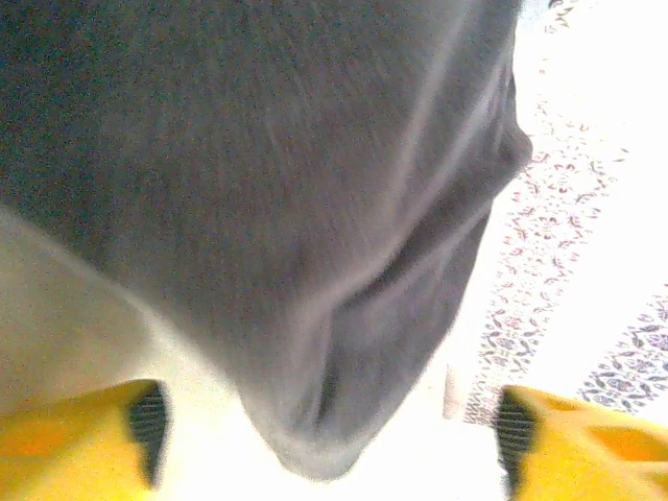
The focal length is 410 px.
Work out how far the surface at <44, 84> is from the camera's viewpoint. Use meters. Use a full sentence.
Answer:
The estimated depth of the surface at <44, 84> from the camera is 0.070 m.
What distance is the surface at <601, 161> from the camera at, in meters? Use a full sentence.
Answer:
The depth of the surface at <601, 161> is 0.290 m.
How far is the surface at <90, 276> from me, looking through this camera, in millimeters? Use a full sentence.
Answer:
From where the picture was taken, the surface at <90, 276> is about 84 mm away.
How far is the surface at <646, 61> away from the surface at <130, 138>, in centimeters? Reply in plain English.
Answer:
Straight-line distance, the surface at <646, 61> to the surface at <130, 138>: 28.1 cm.
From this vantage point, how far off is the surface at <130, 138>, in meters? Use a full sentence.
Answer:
The surface at <130, 138> lies at roughly 0.084 m from the camera.
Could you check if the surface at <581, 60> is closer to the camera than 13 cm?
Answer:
No
